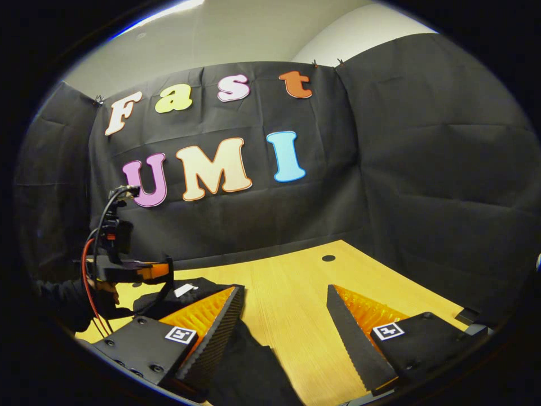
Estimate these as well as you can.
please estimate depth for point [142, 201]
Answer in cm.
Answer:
The camera is 83.6 centimeters from point [142, 201].
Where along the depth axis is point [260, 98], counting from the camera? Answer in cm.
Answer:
About 91.2 centimeters from the camera.
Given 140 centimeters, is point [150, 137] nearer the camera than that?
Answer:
Yes
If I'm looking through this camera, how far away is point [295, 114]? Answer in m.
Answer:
Maybe 0.936 meters.
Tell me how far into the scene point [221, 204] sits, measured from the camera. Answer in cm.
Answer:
Its depth is about 90.5 centimeters.
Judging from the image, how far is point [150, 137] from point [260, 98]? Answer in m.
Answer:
Around 0.661 meters, point to point.
